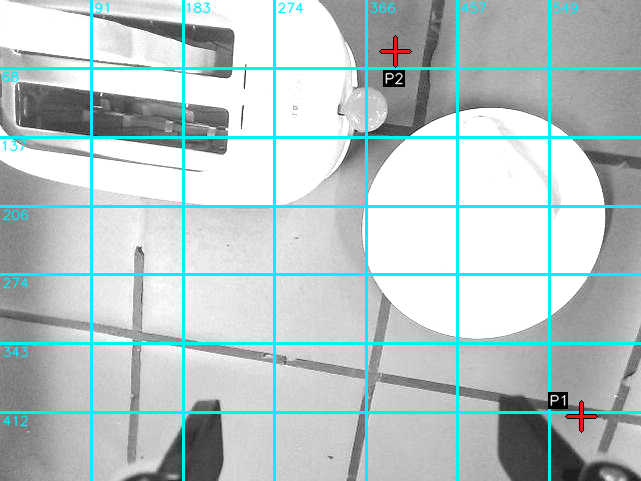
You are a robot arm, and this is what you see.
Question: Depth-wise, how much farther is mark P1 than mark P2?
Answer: 6.3 cm farther.

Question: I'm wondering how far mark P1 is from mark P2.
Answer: They're about 38.5 cm apart.

